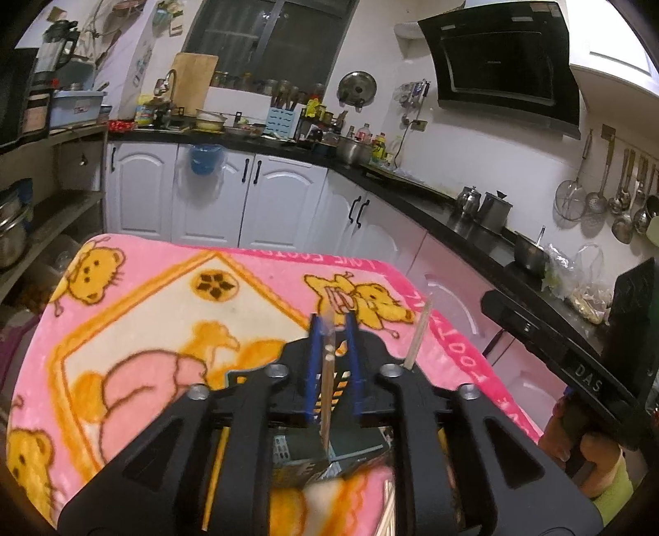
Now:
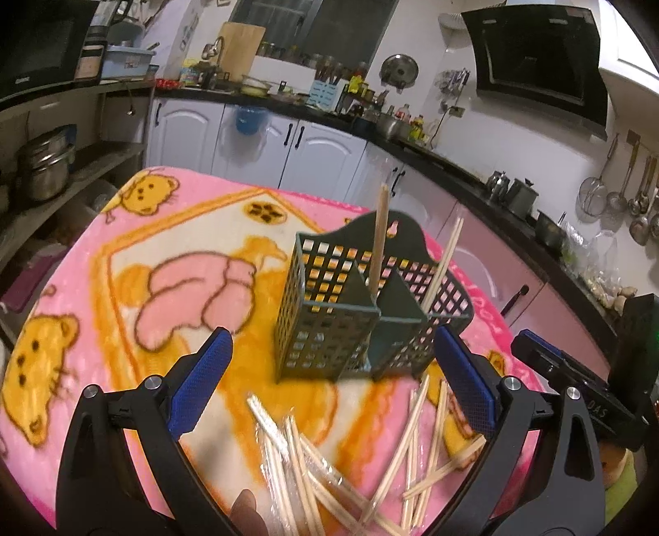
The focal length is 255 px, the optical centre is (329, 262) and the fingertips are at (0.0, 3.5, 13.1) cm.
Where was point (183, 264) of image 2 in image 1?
[132, 368]
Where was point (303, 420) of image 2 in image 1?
[275, 526]
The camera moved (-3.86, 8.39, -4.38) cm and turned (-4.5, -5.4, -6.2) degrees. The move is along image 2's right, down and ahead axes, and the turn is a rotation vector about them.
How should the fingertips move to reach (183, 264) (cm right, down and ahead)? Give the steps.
In image 1: (132, 368)
Lens distortion: too large to triangulate
Estimated depth ≈ 29.8 cm
Right of the camera ≈ -19.2 cm
Down from the camera ≈ 0.2 cm
From the fingertips = (right, down, depth) - fingertips = (-19.2, 0.2, 29.8) - (0.0, 3.5, 13.1) = (-19.2, -3.3, 16.7) cm
Would closing now pinch that exact spot? no
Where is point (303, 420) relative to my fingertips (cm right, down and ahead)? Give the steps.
In image 1: (275, 526)
Lens distortion: too large to triangulate
Estimated depth ≈ 19.8 cm
Right of the camera ≈ -2.3 cm
Down from the camera ≈ 14.2 cm
From the fingertips = (right, down, depth) - fingertips = (-2.3, 14.2, 19.8) - (0.0, 3.5, 13.1) = (-2.3, 10.7, 6.7) cm
Would closing now pinch that exact spot? no
